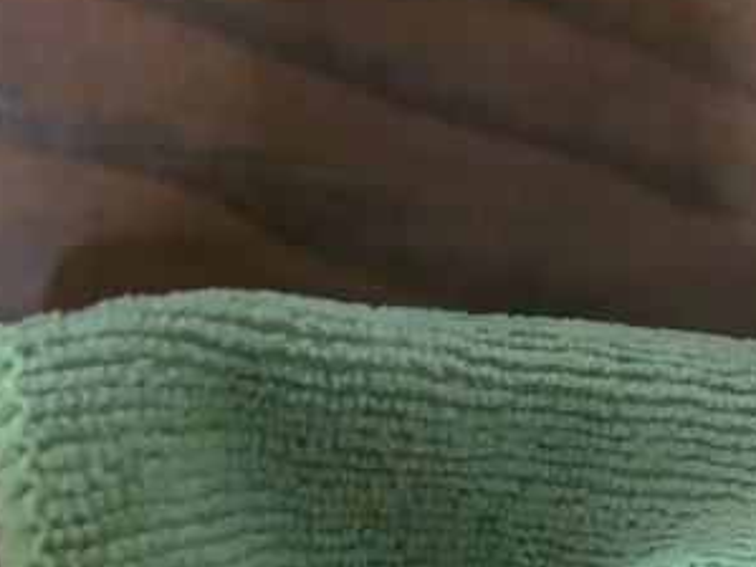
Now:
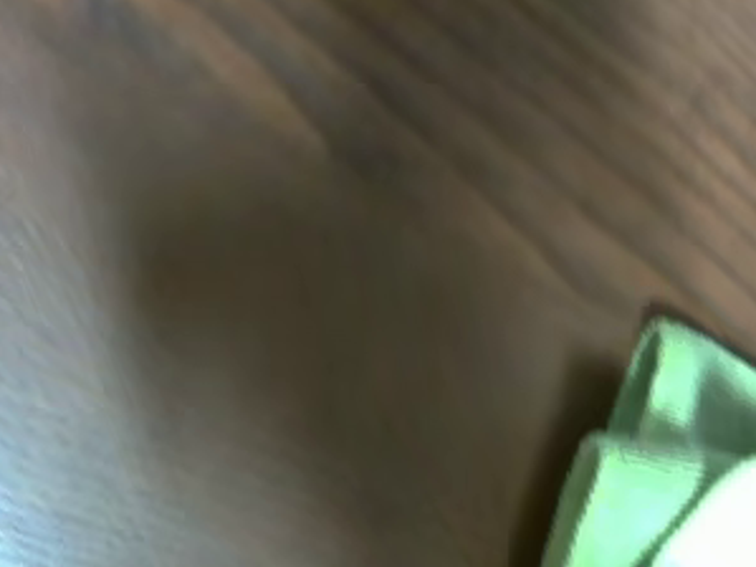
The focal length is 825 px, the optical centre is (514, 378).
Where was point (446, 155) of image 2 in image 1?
out of view
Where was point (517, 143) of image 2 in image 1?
out of view
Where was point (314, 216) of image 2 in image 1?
out of view
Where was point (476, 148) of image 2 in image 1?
out of view
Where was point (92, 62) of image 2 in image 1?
out of view
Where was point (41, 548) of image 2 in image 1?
out of view
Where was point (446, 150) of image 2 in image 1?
out of view
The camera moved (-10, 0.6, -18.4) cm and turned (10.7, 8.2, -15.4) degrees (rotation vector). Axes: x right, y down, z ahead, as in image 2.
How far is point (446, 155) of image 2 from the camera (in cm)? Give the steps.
Match in image 1: out of view, so can't triangulate
Depth ~ 21.7 cm
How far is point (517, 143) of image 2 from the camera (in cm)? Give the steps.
Match in image 1: out of view, so can't triangulate
Depth ~ 22.6 cm
